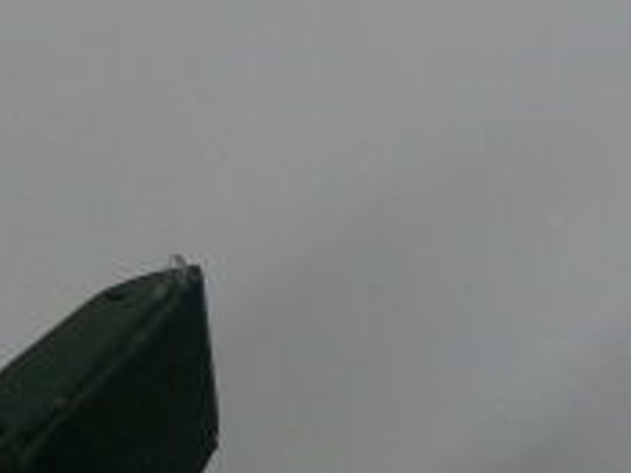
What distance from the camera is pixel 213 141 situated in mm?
237

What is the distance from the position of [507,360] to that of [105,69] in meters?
0.17

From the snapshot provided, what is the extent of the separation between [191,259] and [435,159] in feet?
0.23

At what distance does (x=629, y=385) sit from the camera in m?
0.15

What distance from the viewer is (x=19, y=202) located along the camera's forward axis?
0.24 m

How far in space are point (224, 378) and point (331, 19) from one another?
0.13 m

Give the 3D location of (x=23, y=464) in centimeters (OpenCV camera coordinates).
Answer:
(-2.3, 1.8, 6.7)

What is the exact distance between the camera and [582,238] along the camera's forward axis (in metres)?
0.18

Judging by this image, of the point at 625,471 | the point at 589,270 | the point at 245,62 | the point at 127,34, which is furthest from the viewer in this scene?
the point at 127,34

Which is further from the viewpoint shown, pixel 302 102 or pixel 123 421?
pixel 302 102

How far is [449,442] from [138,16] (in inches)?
7.67

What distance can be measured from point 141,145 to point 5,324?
2.50 inches

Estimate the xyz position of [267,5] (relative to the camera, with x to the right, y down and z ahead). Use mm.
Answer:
(-15, -78, 272)

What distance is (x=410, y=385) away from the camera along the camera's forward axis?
0.17m

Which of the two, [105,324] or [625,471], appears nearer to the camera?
[105,324]

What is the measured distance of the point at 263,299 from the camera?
19.7 centimetres

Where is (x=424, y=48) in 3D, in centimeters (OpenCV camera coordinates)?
(3.4, -5.8, 23.9)

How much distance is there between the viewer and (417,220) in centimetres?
19.8

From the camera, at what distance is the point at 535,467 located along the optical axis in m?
0.15

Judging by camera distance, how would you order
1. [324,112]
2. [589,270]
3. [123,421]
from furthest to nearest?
[324,112] → [589,270] → [123,421]

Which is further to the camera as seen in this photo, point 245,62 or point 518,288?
point 245,62

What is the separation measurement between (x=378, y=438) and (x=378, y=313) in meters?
0.03

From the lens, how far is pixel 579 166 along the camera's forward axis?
0.639 ft
